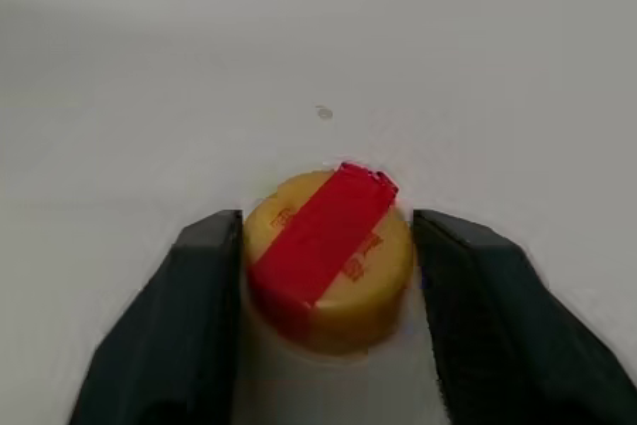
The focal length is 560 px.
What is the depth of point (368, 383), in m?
0.090
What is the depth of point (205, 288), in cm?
7.0
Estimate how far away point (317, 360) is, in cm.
9.2
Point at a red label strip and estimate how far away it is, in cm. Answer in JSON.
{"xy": [339, 217], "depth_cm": 9.2}
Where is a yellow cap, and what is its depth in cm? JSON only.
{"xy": [357, 309], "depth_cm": 8.4}
